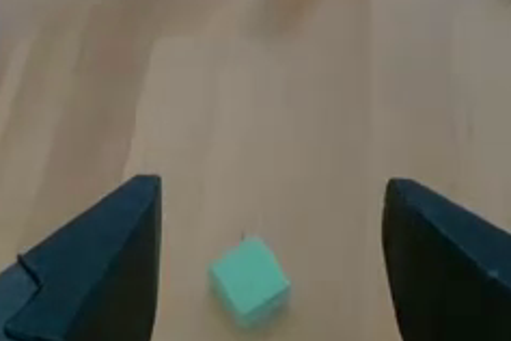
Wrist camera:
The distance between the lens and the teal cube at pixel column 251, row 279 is 34.6 cm.
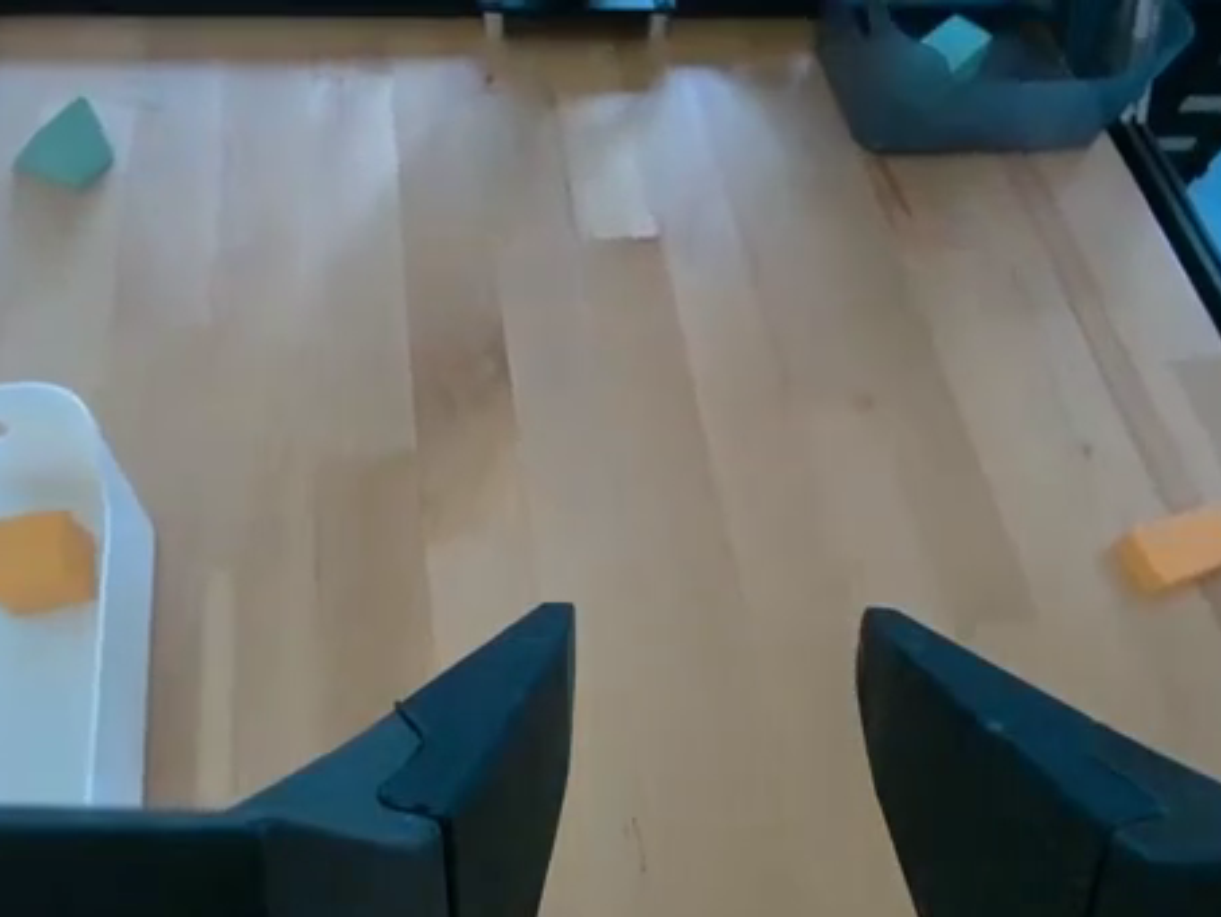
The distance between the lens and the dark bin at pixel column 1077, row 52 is 60.3 cm.
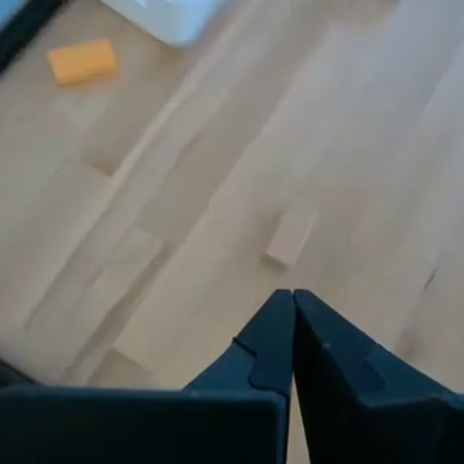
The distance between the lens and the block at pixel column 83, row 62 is 42.0 cm.
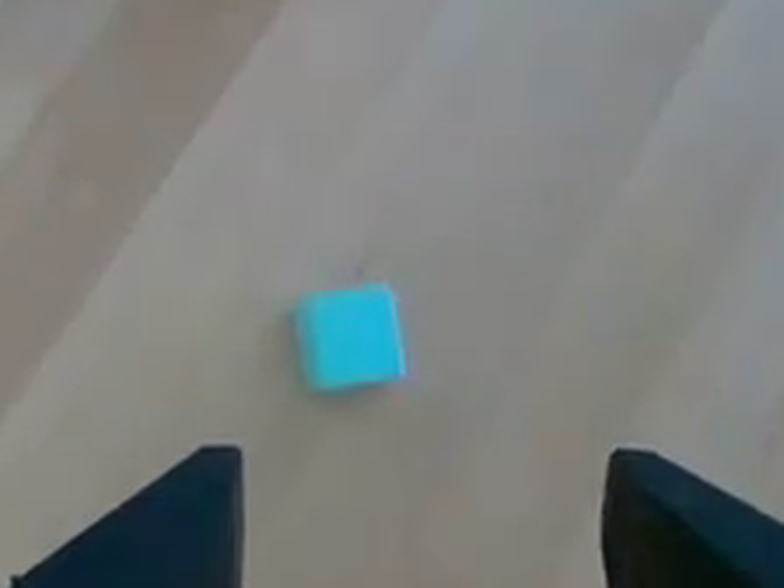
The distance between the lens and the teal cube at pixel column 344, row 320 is 37.6 cm.
